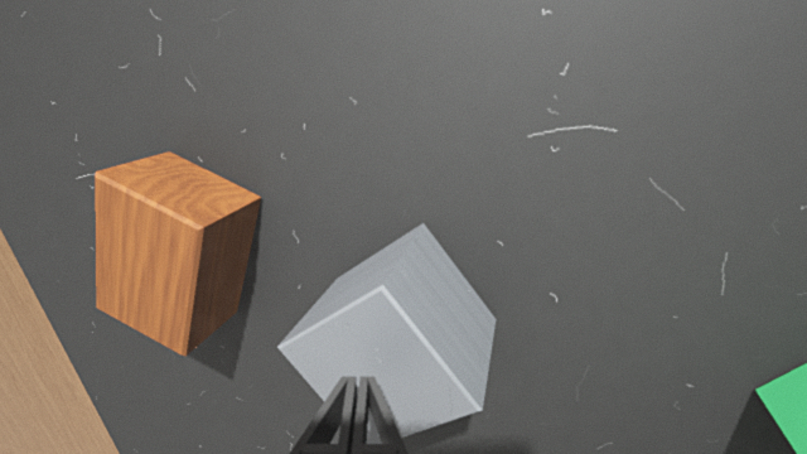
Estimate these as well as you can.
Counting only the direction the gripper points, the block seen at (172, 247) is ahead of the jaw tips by 1.6 in.
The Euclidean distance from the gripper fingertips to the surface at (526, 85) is 3.8 in.
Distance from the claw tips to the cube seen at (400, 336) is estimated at 0.7 in.
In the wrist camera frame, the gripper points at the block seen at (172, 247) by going up.
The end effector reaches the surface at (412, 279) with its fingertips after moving 0.6 in to the right, 0.8 in up and 0.8 in forward.
